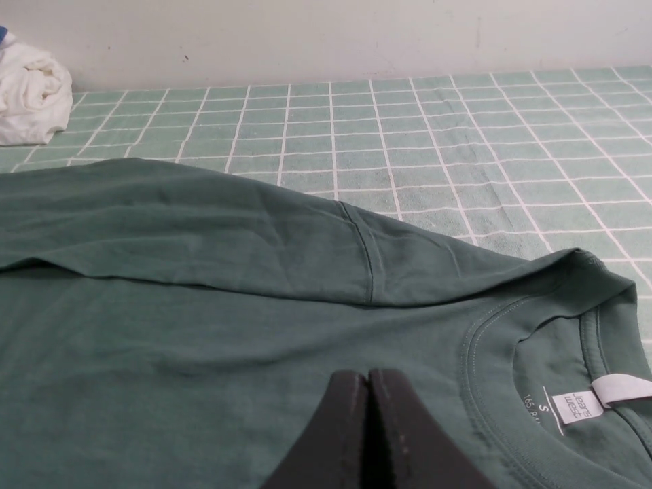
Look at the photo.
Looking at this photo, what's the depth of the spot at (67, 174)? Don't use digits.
fifty-four centimetres
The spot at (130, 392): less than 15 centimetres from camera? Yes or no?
no
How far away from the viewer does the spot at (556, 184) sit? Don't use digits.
forty-nine centimetres
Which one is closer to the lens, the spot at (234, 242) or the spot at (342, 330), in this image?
the spot at (342, 330)
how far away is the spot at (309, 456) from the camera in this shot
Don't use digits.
eight centimetres
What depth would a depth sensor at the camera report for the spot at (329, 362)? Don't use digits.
thirty-three centimetres
